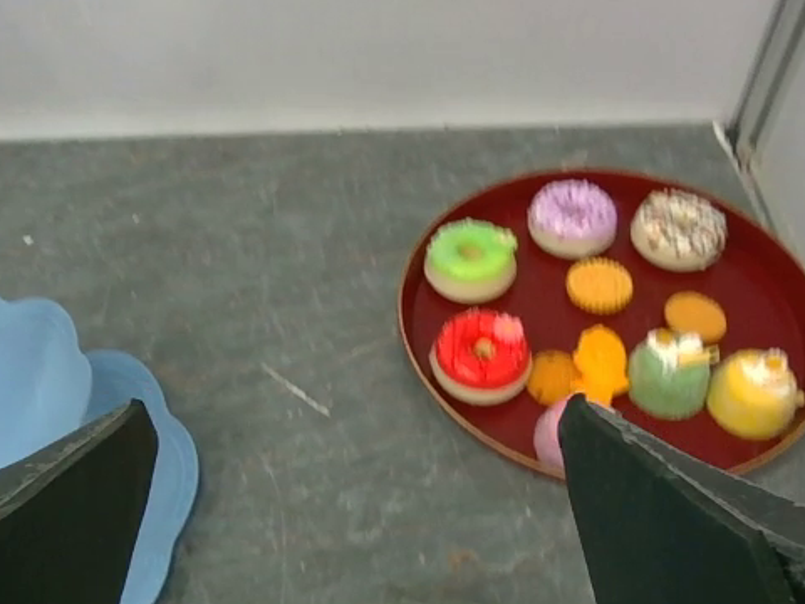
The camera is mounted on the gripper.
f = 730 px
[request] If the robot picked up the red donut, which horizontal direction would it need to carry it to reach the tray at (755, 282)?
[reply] right
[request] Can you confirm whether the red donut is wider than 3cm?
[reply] yes
